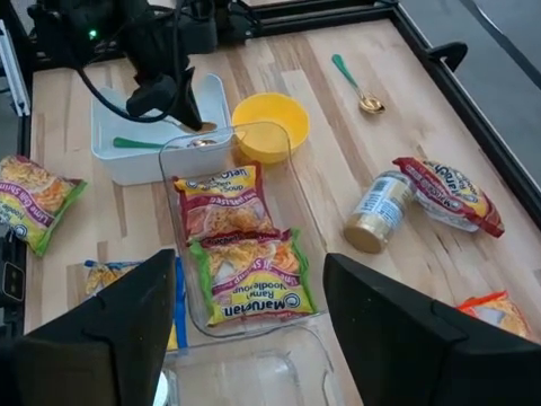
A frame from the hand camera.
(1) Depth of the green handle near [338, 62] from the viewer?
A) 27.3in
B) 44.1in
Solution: A
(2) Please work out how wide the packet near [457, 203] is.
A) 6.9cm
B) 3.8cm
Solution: A
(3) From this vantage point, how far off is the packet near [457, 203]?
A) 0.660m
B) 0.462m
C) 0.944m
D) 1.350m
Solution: B
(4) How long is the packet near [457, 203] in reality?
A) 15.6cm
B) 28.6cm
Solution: A
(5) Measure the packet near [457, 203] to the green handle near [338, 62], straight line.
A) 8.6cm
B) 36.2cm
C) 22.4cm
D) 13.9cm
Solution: B
